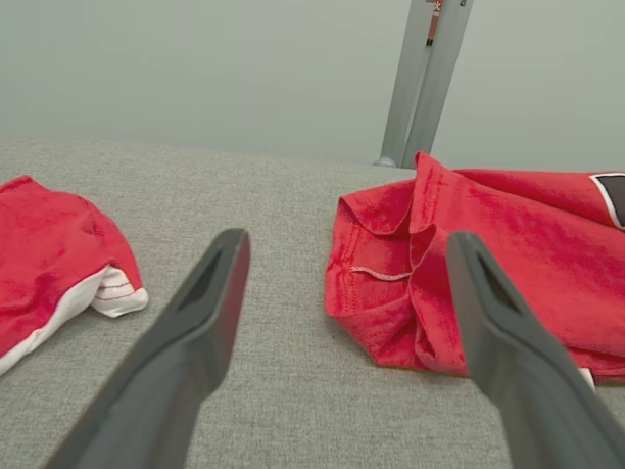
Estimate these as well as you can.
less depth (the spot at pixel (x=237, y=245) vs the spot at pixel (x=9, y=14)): spot at pixel (x=237, y=245)
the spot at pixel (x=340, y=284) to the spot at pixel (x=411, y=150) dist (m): 0.515
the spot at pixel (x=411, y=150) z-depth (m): 0.739
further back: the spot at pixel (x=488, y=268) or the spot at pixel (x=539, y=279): spot at pixel (x=539, y=279)
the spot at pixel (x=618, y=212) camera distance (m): 0.255
